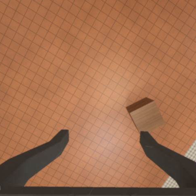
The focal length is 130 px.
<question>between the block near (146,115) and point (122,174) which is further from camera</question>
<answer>point (122,174)</answer>
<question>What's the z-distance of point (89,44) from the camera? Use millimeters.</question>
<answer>280 mm</answer>
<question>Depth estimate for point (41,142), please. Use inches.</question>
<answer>12.5 in</answer>
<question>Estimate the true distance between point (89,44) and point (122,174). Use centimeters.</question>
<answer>32.3 cm</answer>
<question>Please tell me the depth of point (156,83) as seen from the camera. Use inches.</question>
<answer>11.0 in</answer>
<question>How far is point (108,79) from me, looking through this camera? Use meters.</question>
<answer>0.287 m</answer>
